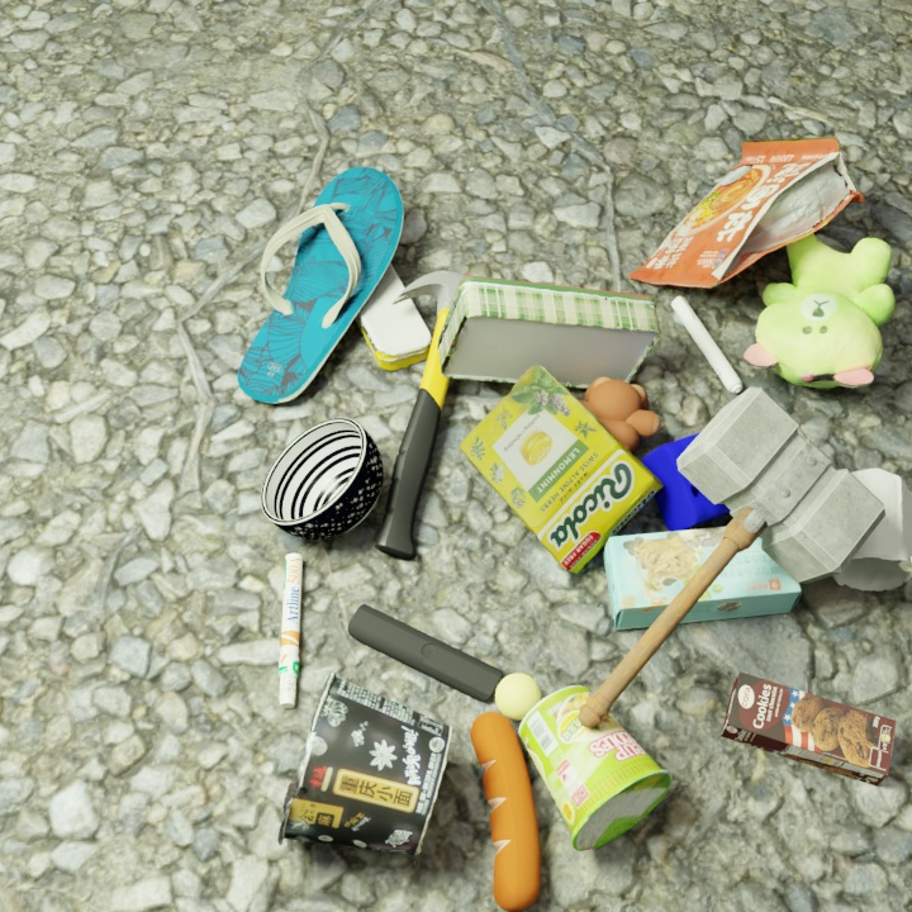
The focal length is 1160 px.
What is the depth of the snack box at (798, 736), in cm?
102.0
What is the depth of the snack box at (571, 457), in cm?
111.5
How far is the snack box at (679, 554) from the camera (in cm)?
108.2
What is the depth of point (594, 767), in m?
0.918
